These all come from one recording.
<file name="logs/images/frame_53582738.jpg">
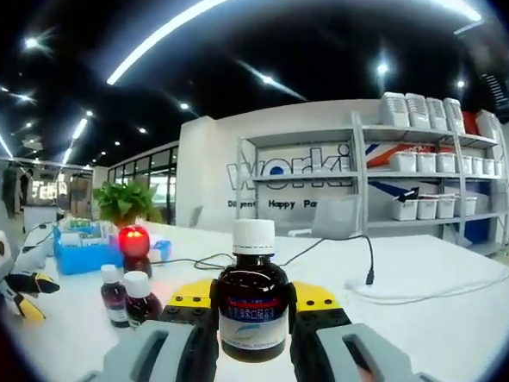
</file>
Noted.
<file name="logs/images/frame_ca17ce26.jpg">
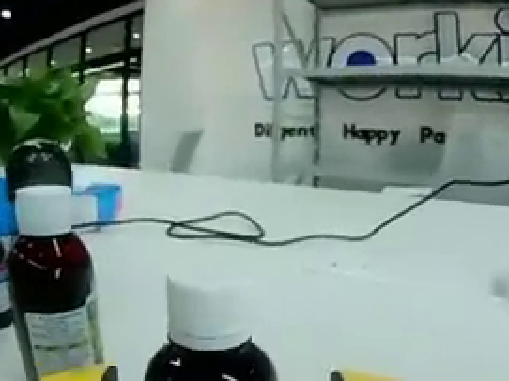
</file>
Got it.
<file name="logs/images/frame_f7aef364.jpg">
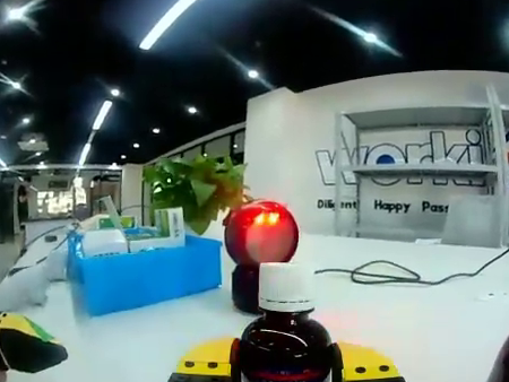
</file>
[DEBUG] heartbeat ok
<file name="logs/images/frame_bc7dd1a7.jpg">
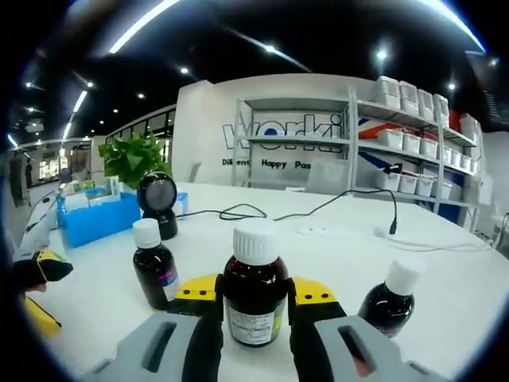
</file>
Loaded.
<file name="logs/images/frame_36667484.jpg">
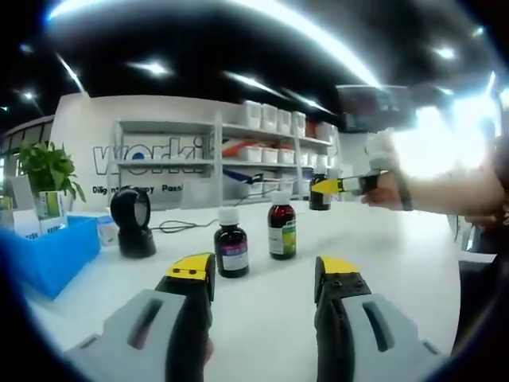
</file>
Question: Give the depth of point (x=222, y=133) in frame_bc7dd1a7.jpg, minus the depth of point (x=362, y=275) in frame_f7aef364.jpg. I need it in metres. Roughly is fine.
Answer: 2.4

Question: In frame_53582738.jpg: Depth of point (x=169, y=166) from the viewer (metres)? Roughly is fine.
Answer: 4.3

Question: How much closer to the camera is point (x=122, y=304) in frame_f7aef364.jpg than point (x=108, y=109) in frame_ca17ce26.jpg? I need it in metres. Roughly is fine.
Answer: 4.2

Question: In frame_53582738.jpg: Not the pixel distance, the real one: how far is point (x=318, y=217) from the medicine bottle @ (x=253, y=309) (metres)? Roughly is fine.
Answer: 1.7

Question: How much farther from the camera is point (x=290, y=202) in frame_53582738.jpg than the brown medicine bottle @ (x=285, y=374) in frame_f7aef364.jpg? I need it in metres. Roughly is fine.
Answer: 2.5

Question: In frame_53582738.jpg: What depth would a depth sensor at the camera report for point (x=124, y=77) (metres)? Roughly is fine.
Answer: 1.9

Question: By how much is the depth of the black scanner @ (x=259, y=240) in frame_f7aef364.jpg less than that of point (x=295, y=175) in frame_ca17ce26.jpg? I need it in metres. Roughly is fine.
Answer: 2.5

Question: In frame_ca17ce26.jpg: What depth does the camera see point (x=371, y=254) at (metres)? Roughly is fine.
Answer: 0.5

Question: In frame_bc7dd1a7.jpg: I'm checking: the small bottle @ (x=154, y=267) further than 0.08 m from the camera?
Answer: Yes.

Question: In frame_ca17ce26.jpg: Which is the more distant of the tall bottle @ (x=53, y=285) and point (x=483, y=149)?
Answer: point (x=483, y=149)

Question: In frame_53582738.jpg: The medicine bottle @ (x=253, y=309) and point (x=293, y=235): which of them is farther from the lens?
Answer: point (x=293, y=235)

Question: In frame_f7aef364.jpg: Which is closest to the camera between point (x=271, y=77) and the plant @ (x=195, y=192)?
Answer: plant @ (x=195, y=192)

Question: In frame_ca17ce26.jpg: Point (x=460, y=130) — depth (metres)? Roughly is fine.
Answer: 1.6

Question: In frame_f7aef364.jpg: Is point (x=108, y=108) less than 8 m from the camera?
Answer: Yes.

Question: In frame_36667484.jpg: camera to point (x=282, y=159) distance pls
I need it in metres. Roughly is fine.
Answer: 2.7

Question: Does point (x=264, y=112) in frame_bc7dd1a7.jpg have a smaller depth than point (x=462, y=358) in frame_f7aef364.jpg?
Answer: No.

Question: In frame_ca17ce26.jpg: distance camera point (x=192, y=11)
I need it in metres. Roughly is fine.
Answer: 3.1

